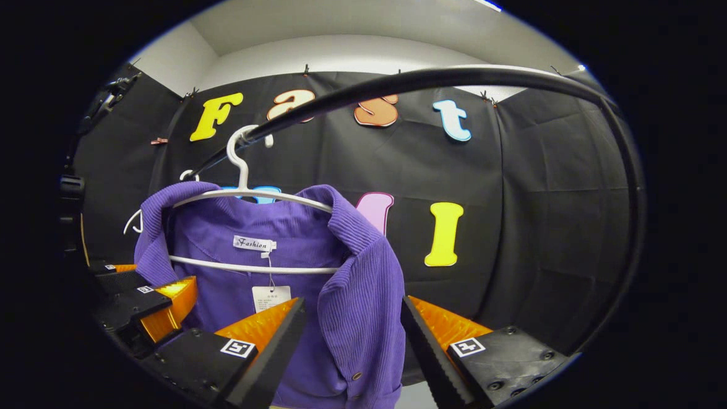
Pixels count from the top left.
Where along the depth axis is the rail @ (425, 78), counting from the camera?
9.5 cm.

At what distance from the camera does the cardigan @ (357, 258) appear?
18.8 cm.

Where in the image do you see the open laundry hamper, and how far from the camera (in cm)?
Open laundry hamper not visible.

